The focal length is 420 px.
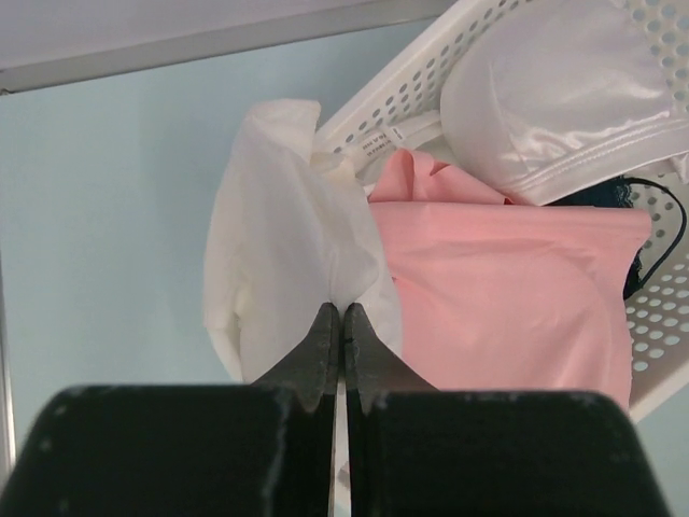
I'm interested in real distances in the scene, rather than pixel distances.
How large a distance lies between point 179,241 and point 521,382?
0.281 metres

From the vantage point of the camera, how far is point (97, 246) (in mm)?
365

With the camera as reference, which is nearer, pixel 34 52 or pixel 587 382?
pixel 587 382

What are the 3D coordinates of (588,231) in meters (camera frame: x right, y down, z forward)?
(0.128, -0.016, 0.223)

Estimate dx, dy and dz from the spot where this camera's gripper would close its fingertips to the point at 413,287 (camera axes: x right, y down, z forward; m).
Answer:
(0.037, -0.004, 0.075)

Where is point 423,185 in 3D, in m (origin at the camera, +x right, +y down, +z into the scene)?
(0.043, -0.043, 0.238)

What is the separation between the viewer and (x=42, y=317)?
37.1 cm

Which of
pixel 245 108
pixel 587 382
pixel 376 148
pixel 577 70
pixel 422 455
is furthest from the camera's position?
pixel 245 108

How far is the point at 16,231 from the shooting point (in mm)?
375

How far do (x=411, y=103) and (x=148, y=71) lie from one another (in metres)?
0.237

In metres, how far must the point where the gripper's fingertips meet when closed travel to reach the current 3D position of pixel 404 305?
0.082

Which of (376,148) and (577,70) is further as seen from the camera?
(376,148)

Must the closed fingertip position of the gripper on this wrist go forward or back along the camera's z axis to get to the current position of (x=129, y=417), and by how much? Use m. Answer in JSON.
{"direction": "back", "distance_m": 0.116}

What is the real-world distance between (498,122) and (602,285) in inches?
4.07

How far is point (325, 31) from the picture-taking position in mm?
345

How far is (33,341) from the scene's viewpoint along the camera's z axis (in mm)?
372

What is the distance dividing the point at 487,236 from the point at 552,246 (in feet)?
0.119

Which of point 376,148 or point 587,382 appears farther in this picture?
point 376,148

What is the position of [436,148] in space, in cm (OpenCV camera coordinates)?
(5.7, -7.4, 27.3)

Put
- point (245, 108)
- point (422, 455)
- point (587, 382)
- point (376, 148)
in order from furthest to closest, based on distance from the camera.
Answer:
point (245, 108) > point (376, 148) > point (587, 382) > point (422, 455)

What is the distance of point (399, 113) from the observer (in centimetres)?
28.4

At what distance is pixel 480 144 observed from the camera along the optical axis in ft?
0.766

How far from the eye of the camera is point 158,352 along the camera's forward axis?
0.355 metres

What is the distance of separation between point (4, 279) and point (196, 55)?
10.42 inches

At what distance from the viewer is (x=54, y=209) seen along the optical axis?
371mm

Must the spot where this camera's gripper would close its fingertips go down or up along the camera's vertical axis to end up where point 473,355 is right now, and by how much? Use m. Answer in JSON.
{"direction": "down", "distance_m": 0.033}

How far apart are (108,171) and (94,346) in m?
0.153
